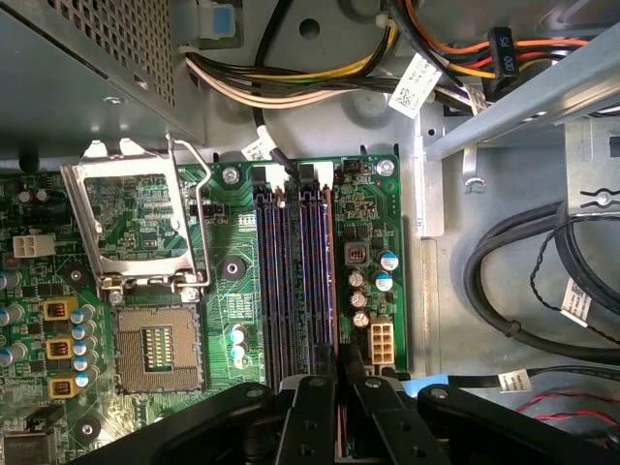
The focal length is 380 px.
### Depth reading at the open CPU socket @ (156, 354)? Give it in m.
~0.182 metres

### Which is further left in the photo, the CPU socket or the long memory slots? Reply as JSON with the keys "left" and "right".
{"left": "CPU socket", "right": "memory slots"}

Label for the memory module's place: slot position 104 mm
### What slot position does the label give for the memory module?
104 mm

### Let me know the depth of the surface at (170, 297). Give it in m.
~0.180 metres

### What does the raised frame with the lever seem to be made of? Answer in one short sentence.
It seems to be made of metal.

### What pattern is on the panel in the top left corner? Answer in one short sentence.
It has rows of small holes punched through it.

